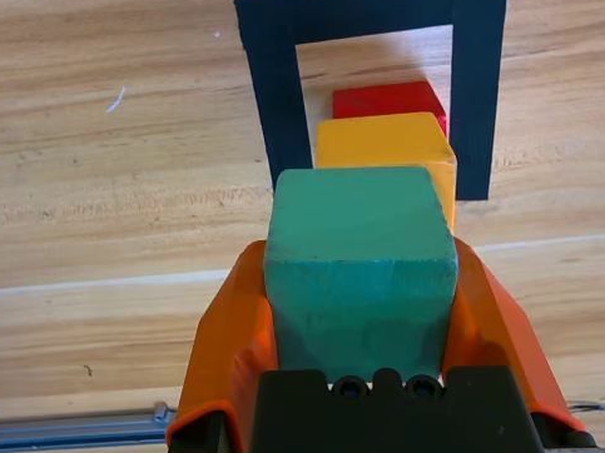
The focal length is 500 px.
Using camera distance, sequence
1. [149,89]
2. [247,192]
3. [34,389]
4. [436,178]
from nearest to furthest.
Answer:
[436,178], [149,89], [247,192], [34,389]

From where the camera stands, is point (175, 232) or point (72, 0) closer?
point (72, 0)

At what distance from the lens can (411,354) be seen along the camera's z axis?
11.7cm

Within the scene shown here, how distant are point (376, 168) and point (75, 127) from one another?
15.4cm

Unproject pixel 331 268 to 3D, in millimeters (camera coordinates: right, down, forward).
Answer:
(6, 9, 105)

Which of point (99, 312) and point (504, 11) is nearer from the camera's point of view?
point (504, 11)

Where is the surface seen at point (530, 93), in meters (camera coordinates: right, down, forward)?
(0.096, -0.056, 0.203)

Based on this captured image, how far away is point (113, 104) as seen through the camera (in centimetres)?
21.4

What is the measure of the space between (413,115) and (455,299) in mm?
77

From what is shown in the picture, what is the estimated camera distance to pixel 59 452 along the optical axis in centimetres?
36.6

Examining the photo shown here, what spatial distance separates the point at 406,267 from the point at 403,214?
0.015 metres

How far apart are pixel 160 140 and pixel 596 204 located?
20.8 cm

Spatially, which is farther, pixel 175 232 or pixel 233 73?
pixel 175 232

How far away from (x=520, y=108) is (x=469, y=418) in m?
0.172

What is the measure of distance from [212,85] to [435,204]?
12.7cm

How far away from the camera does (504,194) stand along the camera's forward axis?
0.759 ft

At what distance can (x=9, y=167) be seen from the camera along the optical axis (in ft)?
0.763

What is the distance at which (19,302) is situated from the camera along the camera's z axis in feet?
0.924

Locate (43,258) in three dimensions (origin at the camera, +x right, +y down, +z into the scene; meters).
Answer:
(-0.136, 0.017, 0.263)

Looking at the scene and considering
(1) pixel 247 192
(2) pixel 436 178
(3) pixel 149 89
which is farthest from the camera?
(1) pixel 247 192

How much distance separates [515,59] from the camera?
0.643 ft

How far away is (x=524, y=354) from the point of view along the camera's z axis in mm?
92

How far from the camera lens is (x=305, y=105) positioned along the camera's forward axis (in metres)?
0.210
